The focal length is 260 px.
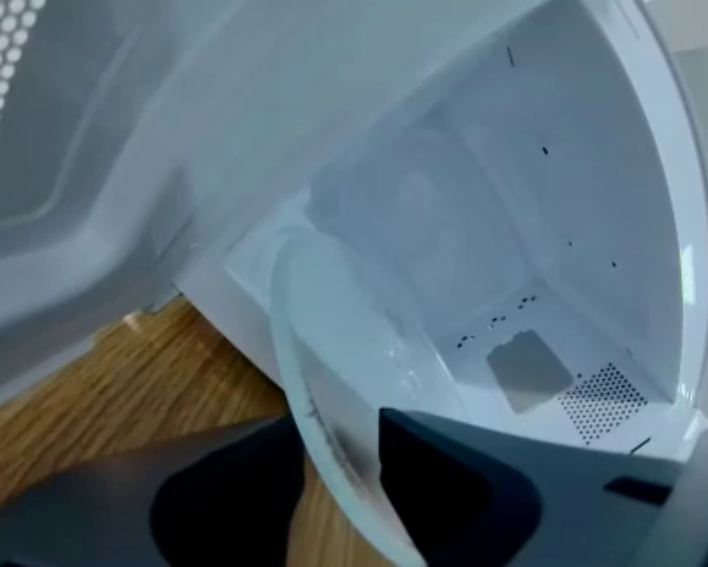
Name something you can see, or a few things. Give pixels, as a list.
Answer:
- clear glass turntable plate [346, 356]
- table [37, 462]

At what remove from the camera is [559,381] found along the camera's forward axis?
0.219 metres

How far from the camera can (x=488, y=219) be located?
0.315m

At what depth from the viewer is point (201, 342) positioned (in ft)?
0.394

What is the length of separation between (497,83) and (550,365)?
0.865ft

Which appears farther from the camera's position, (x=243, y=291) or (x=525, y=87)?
(x=525, y=87)

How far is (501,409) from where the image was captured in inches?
9.62

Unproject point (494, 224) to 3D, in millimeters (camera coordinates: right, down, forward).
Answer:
(179, -75, 316)

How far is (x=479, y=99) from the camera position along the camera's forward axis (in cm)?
18.1

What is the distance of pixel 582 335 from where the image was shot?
23.5 cm

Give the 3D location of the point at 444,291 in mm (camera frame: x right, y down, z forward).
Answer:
(129, 11, 368)

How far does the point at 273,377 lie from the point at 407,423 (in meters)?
0.071

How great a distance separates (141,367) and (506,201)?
0.361 metres

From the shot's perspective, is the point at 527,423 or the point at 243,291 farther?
the point at 527,423

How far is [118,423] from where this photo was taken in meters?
0.068

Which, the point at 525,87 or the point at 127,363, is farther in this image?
the point at 525,87

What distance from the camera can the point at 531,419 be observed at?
21.2 cm

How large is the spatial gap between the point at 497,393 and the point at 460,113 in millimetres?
294
